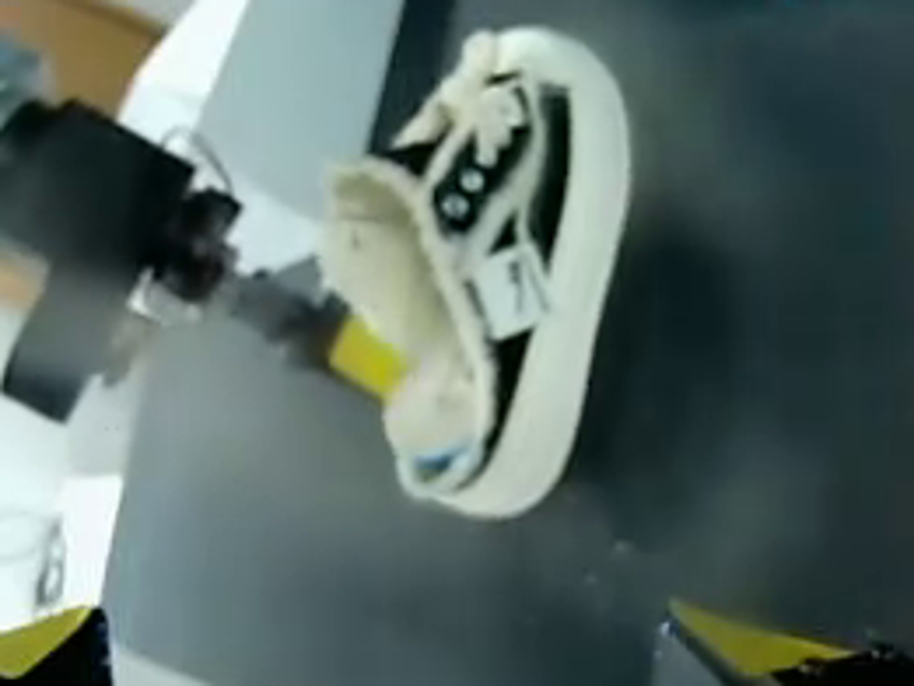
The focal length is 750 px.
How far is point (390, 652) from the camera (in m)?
0.370
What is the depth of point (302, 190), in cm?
54.4
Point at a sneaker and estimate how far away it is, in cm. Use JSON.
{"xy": [474, 232], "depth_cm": 31.3}
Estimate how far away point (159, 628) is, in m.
0.610
